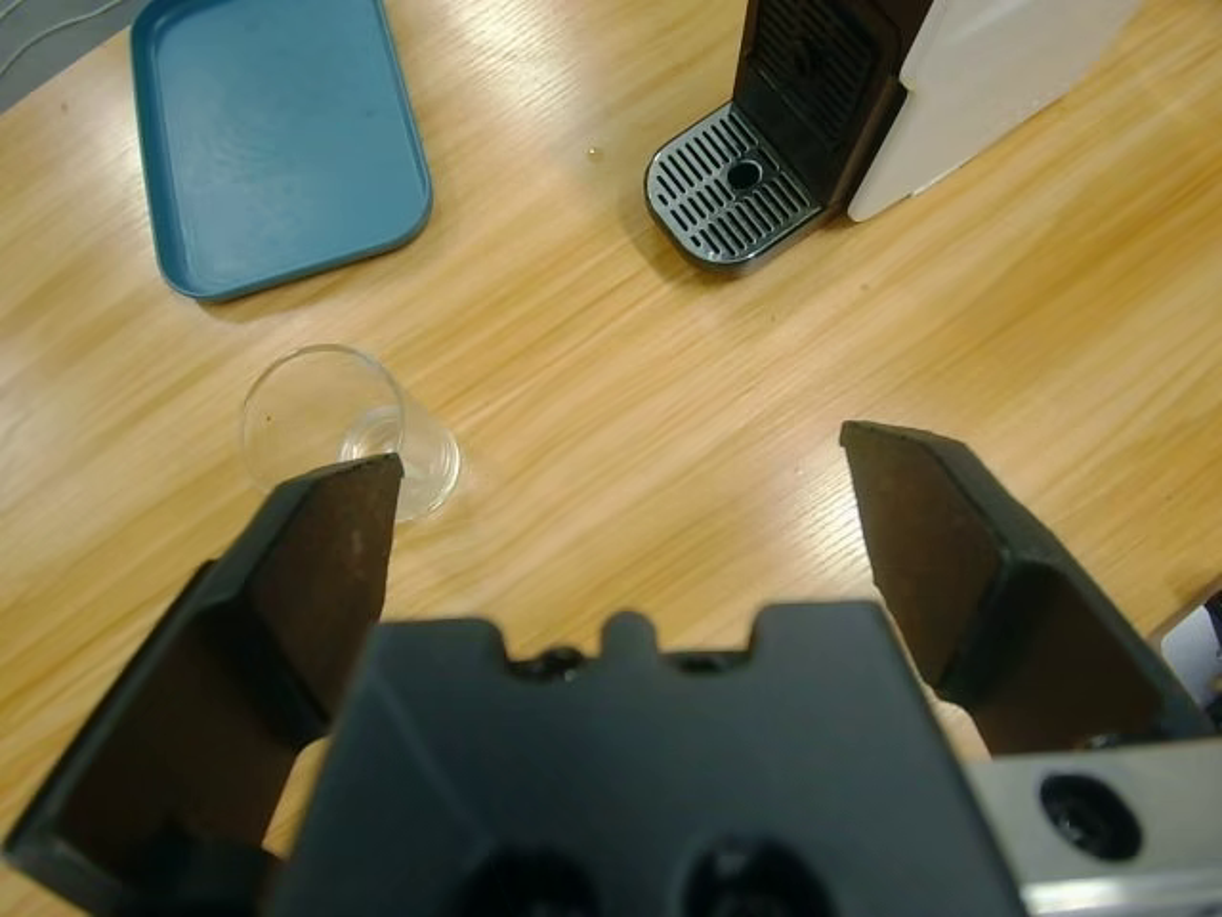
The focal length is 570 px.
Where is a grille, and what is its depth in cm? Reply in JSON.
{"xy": [722, 224], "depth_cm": 31.0}
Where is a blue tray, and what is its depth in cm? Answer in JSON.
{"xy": [287, 170], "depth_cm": 35.0}
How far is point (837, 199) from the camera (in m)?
0.30
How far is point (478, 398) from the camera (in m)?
0.33
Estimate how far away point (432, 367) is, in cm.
33.1
